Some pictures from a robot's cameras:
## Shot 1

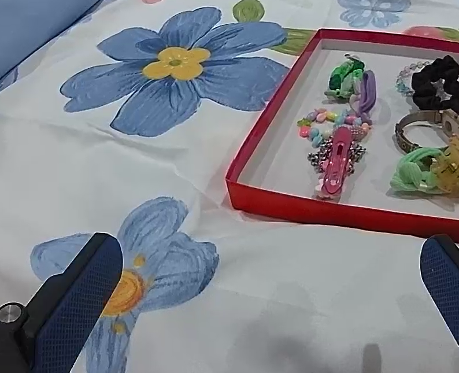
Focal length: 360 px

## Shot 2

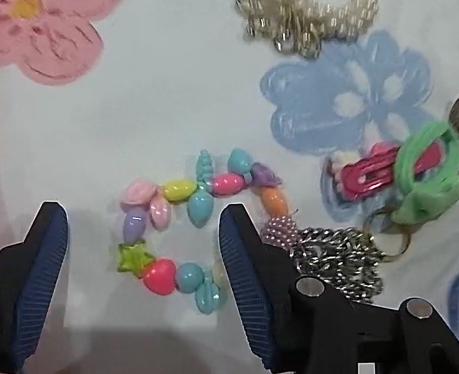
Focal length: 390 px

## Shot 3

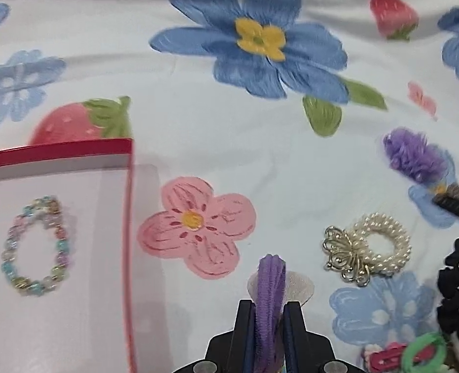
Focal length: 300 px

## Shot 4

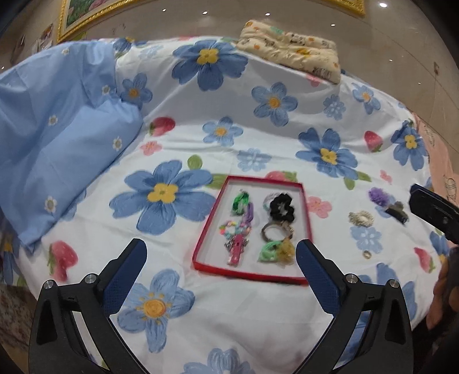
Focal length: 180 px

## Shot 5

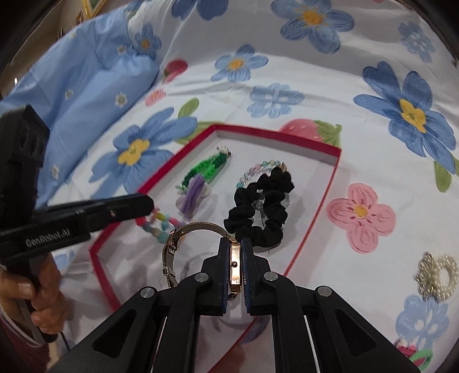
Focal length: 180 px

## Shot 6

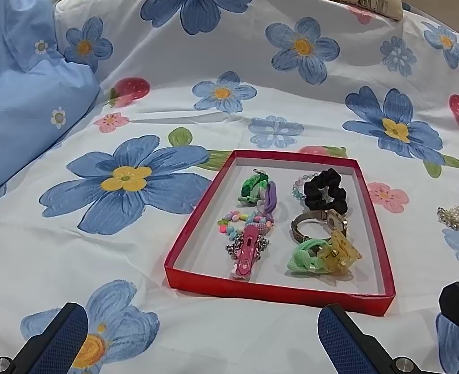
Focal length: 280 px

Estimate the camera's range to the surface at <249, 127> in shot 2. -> approx. 6.0 in
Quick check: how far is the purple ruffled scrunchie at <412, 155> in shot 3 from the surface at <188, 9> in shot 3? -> approx. 13.3 in
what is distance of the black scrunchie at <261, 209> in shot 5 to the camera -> approx. 6.6 in
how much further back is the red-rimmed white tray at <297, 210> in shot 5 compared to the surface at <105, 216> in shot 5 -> approx. 2.7 in
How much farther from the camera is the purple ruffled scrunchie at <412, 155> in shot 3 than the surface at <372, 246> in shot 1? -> 4.6 in
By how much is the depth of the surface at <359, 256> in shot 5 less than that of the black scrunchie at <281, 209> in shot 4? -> 10.7 in
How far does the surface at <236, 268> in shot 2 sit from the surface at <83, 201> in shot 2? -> approx. 2.3 in
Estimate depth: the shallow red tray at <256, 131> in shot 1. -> approx. 11.2 in
